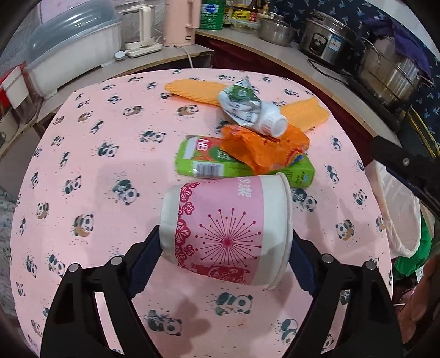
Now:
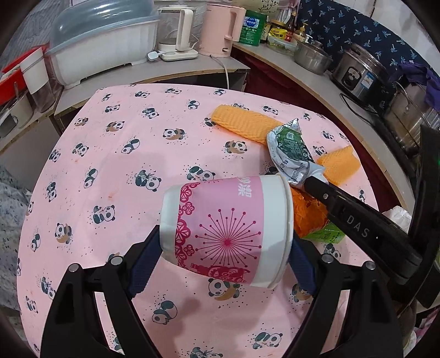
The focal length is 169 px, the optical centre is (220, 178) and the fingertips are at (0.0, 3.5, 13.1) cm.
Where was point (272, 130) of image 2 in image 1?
[223, 90]
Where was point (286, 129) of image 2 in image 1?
[237, 87]
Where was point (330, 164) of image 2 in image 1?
[293, 115]
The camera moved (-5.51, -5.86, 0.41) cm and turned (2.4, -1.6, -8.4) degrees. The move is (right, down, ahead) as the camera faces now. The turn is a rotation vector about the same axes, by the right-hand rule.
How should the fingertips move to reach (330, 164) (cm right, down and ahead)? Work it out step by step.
Same point in image 1: (293, 115)
Lens distortion: too large to triangulate
Depth: about 26.2 cm
Right of the camera: about 20.0 cm
Down from the camera: about -2.5 cm
From the fingertips = (right, down, depth) - fingertips = (20.0, -2.5, 26.2) - (0.0, 3.5, 13.1) = (20.0, -6.0, 13.1) cm
Between the fingers? no
